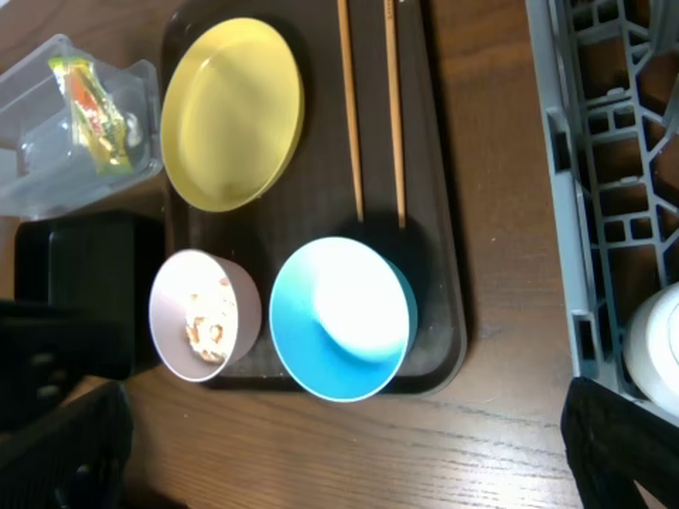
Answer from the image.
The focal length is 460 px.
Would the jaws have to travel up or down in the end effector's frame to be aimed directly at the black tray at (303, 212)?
down
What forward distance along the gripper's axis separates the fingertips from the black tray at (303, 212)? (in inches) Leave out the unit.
12.4
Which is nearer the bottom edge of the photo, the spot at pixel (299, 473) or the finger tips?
the spot at pixel (299, 473)
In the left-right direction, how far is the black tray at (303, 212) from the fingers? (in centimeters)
3.3 to the left
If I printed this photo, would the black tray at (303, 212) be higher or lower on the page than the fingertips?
higher
